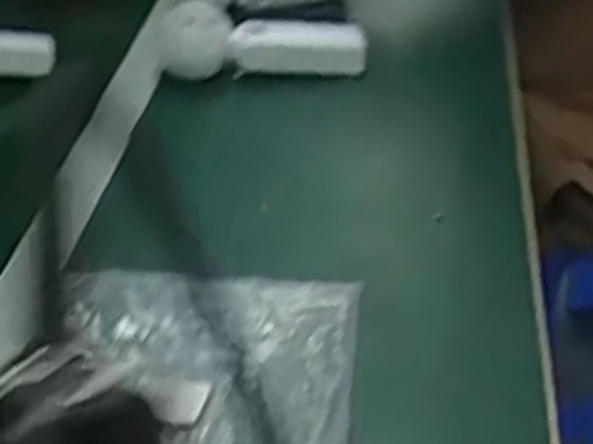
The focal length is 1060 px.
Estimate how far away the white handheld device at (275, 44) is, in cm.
92.4
